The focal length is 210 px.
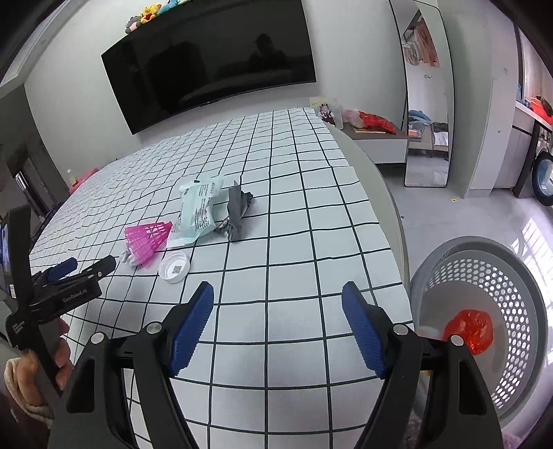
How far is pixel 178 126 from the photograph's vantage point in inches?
51.06

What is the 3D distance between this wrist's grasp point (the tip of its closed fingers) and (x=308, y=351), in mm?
61

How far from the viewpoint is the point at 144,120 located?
1.18m

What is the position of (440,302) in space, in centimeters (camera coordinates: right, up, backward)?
(28.2, -11.5, -27.4)

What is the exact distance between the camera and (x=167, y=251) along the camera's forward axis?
0.25 metres

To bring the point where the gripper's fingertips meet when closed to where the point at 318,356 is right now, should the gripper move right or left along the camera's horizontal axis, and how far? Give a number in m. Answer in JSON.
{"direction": "right", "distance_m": 0.030}

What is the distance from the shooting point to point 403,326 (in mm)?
71

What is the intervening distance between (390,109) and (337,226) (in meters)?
1.45

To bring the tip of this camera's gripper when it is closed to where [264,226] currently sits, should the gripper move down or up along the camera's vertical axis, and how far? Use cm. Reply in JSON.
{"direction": "up", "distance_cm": 4.7}

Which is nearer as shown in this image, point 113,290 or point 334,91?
point 113,290

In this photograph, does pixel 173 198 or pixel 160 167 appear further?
pixel 160 167

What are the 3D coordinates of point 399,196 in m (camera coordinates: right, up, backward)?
(0.829, 0.266, -1.263)

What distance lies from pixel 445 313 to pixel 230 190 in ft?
1.34

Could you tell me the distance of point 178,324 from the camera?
2.97 inches

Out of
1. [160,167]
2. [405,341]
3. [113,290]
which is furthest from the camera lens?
[160,167]

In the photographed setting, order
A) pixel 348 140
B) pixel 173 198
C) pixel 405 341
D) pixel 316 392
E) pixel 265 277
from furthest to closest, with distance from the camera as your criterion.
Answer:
pixel 348 140
pixel 173 198
pixel 265 277
pixel 316 392
pixel 405 341

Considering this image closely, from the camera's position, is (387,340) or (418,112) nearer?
(387,340)

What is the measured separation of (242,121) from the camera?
1.880 feet

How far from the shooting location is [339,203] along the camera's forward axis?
25.2 centimetres

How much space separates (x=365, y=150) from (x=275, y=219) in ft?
3.91

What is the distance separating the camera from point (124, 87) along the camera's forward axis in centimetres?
93.8

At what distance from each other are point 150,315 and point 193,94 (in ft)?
4.65

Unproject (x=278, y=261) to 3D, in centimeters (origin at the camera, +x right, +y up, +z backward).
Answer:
(0.1, -2.6, -21.0)

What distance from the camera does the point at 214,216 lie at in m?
0.28

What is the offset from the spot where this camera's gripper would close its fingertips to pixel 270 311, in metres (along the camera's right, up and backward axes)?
(-0.007, -0.029, -0.047)

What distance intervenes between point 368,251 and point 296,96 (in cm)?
133.4

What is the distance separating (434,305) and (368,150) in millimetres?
1149
